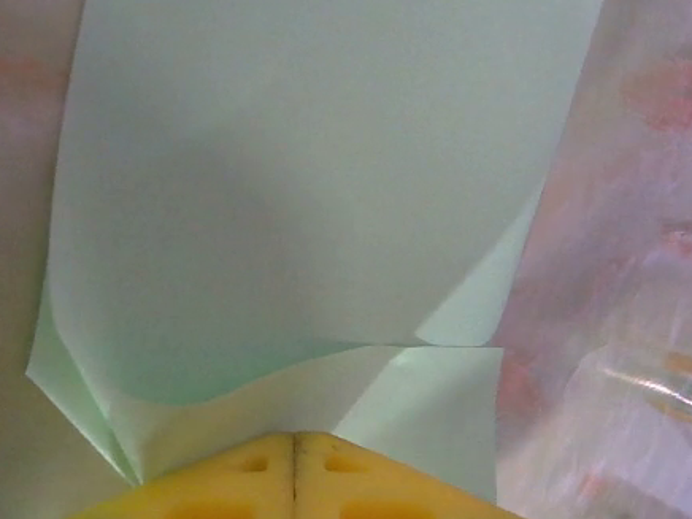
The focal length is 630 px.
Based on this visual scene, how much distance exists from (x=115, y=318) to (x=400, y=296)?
0.053 metres

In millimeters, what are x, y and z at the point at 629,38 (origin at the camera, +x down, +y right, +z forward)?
(-49, 63, 142)

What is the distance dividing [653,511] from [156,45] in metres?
0.407

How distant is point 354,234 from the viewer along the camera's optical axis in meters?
0.091

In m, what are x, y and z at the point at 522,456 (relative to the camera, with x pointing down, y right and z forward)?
(0.054, 0.048, 0.178)

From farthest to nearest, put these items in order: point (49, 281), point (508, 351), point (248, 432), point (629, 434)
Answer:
point (629, 434) > point (508, 351) > point (248, 432) > point (49, 281)

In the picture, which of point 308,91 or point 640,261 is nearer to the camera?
point 308,91

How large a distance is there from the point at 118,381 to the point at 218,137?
1.17 inches

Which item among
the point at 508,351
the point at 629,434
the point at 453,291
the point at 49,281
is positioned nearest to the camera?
the point at 49,281

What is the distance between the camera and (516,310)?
0.143 m

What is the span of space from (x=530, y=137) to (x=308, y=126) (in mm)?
60

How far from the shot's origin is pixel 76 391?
0.065 m

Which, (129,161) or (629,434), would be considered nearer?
(129,161)

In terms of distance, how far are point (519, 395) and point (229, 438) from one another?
0.318ft

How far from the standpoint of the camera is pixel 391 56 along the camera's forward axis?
0.278ft

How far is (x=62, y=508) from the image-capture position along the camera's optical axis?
68 mm

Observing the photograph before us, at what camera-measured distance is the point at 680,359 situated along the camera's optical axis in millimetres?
298

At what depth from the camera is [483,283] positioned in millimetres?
126

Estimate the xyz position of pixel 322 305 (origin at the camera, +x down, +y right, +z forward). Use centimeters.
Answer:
(0.7, -0.3, 9.2)

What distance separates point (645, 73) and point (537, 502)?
0.130 metres

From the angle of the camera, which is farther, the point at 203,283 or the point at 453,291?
the point at 453,291

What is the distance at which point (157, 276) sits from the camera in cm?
6.8

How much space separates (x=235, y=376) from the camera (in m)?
0.083
